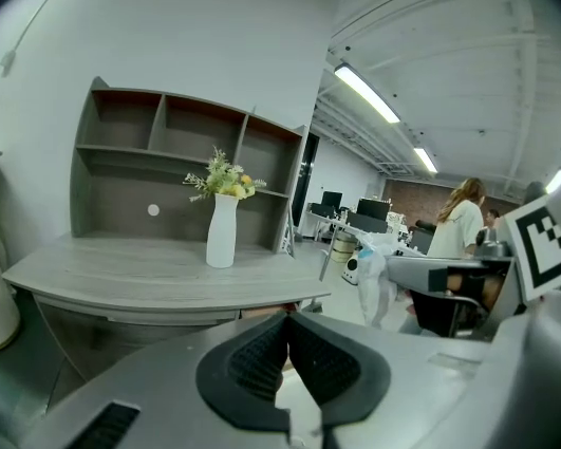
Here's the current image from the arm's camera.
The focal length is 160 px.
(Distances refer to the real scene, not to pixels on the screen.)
Going straight from the point at x=363, y=269 to the point at x=337, y=213 covers 327 cm.
The nearer to the camera, of the plastic bag at x=372, y=282 and the point at x=172, y=156, is the plastic bag at x=372, y=282.
The point at x=313, y=125 has a depth from the camera of 314 cm.
